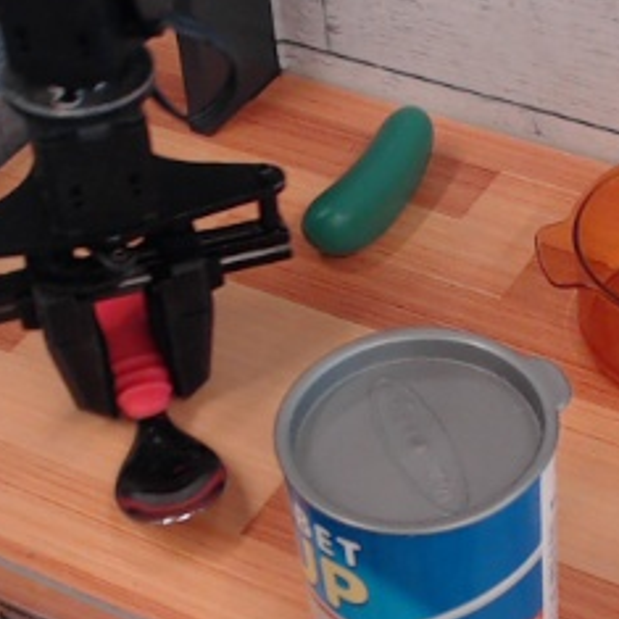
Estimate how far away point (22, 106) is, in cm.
40.8
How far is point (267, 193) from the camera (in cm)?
46.0
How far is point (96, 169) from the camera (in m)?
0.43
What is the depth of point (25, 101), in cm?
40.8
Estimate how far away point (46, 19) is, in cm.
39.7
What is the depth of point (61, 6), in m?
0.39
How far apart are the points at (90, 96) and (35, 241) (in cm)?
5.0
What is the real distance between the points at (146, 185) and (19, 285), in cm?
5.0
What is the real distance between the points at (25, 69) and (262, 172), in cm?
7.8
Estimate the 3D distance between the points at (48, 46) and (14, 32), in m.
0.009
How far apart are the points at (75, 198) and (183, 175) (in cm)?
3.9
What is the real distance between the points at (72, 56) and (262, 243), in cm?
8.9
